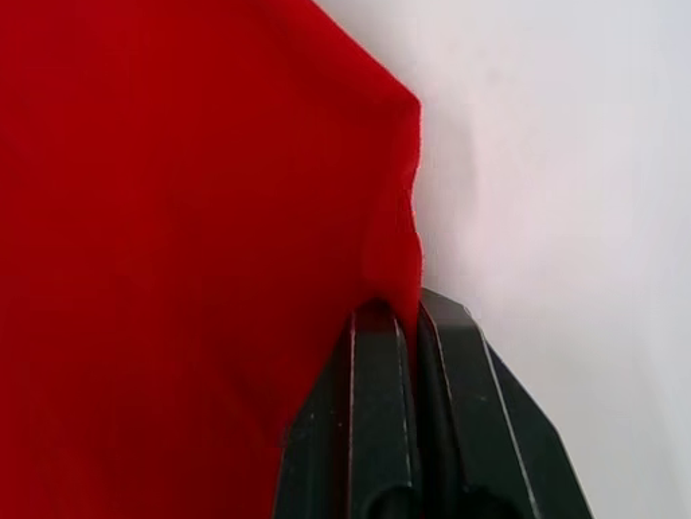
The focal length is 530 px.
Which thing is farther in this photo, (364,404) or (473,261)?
(473,261)

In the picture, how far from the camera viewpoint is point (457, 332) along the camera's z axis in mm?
71

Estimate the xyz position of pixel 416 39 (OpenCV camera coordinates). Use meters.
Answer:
(0.013, -0.042, 0.098)

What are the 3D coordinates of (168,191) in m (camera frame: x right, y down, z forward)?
(-0.034, -0.013, 0.103)

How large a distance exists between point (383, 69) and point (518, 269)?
44 millimetres

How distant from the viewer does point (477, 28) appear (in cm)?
9.6

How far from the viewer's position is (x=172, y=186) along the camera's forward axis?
102mm

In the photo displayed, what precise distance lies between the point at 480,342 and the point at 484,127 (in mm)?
46

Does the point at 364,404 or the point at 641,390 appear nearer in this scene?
the point at 364,404

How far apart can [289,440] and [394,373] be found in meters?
0.015

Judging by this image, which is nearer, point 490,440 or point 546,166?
point 490,440

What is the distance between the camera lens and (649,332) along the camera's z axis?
0.093 metres

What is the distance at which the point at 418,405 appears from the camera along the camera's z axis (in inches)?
2.70

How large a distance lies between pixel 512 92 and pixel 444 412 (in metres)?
0.063

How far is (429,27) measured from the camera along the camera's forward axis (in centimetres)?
9.8

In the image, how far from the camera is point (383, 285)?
81 mm

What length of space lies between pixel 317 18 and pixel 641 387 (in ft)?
0.294

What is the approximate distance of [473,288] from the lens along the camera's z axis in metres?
0.097

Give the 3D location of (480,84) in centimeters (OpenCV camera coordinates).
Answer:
(2.5, -3.3, 9.7)

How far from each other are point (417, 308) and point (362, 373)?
0.61 inches

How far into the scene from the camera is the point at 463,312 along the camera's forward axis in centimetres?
7.5
